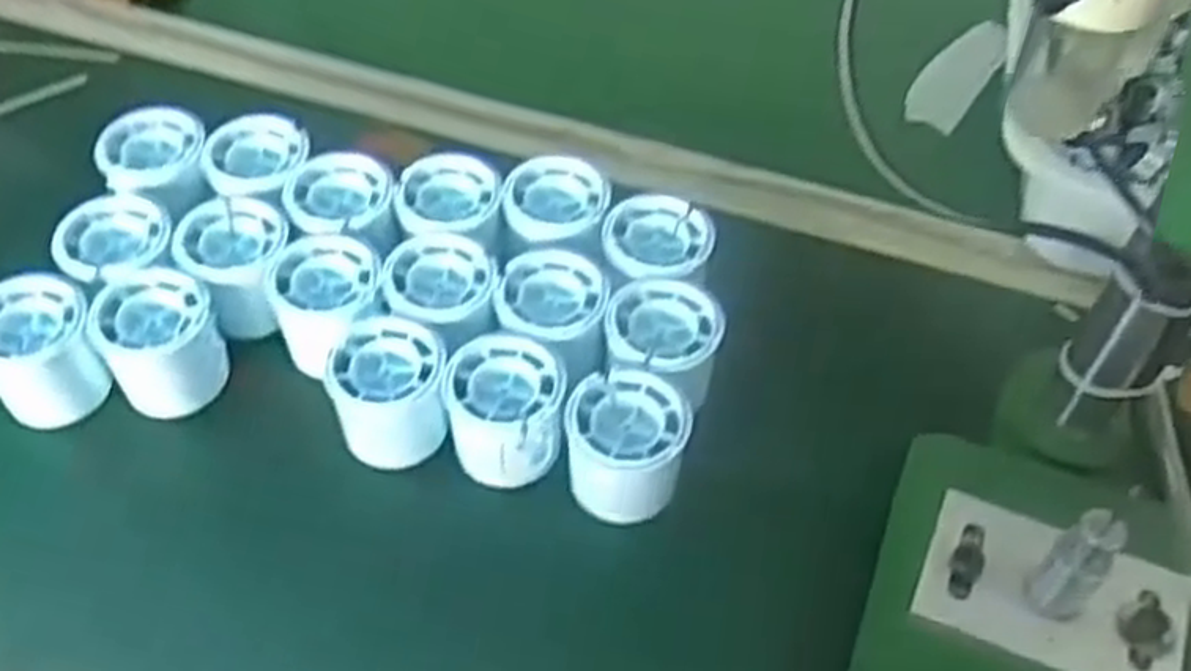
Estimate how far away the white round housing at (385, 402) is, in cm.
53.6
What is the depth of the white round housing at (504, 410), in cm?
52.6
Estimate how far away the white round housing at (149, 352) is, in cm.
55.2
